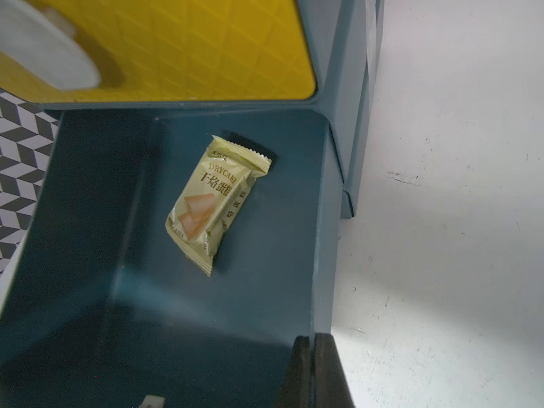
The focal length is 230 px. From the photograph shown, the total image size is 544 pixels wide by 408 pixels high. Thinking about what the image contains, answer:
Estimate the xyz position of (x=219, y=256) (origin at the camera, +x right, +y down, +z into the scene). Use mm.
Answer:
(-39, 38, 175)

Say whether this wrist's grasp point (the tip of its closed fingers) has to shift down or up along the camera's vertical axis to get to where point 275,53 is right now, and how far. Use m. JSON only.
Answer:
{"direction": "up", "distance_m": 0.090}

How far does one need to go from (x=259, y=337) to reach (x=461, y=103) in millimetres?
273

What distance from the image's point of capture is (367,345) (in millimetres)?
185

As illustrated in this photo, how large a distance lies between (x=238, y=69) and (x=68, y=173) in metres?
0.18

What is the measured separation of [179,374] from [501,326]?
0.24 metres

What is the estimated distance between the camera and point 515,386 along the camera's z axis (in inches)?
5.87

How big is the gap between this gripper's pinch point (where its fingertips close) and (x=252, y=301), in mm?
71

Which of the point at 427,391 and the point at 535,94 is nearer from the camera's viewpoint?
the point at 427,391

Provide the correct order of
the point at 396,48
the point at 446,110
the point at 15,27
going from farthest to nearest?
the point at 396,48 > the point at 446,110 > the point at 15,27

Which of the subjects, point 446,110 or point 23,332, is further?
point 446,110

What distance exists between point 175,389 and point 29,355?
10.0cm

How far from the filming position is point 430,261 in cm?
18.8

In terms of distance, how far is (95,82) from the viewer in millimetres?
82

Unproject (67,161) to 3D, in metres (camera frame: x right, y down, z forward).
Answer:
(-0.151, -0.029, 0.180)

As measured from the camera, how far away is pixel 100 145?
199 millimetres

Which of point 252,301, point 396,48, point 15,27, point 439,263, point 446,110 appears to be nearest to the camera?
point 15,27

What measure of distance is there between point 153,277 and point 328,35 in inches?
7.95

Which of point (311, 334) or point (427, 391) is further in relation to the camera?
point (427, 391)

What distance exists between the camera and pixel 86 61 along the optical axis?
2.94 inches

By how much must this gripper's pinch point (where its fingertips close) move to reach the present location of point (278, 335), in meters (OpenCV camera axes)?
(-0.007, 0.027, 0.055)

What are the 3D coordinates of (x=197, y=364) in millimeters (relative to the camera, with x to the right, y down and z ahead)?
(-53, 108, 166)

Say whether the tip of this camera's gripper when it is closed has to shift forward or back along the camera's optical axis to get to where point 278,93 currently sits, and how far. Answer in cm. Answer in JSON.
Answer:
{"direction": "back", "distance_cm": 2.0}

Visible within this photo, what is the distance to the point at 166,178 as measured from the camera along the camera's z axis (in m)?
0.22

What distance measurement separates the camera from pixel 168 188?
21.4 centimetres

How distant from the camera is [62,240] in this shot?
178mm

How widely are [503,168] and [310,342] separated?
23.2 cm
